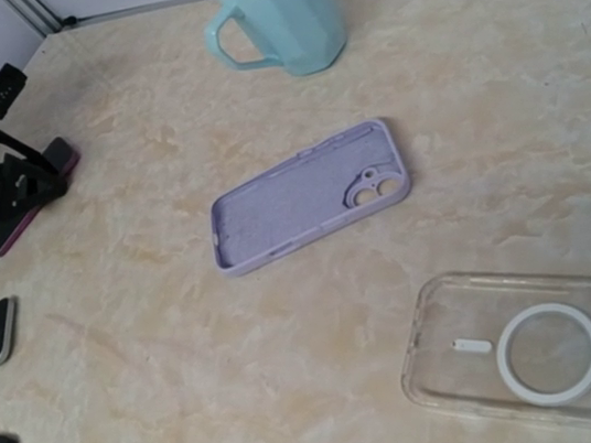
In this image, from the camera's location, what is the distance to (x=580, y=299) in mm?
281

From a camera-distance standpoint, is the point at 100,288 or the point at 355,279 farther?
the point at 100,288

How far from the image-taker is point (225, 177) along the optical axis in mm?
463

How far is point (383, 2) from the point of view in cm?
48.5

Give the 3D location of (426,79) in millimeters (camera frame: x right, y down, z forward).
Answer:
(99, -107, 413)

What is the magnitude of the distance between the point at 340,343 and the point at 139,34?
520 mm

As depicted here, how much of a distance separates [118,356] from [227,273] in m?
0.112

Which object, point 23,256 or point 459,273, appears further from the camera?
point 23,256

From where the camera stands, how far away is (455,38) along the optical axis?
0.421m

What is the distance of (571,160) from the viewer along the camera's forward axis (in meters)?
0.324

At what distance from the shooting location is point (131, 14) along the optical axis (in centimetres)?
73.1

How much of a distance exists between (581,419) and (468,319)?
83mm

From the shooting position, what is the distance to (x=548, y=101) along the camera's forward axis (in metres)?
0.352

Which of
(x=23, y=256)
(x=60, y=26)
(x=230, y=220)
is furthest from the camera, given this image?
(x=60, y=26)

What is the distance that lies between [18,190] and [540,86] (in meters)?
0.501

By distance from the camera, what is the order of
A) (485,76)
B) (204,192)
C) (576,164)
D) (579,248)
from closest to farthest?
1. (579,248)
2. (576,164)
3. (485,76)
4. (204,192)

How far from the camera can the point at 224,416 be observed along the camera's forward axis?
34.7 centimetres

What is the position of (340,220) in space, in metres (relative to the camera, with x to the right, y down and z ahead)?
(0.030, 0.000, 0.376)

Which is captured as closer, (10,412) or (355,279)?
(355,279)

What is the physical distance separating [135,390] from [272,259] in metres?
0.140

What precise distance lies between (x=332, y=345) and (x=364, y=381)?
33 mm

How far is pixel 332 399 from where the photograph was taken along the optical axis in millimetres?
320

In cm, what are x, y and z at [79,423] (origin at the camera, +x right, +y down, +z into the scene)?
(-16.6, 15.5, 40.1)
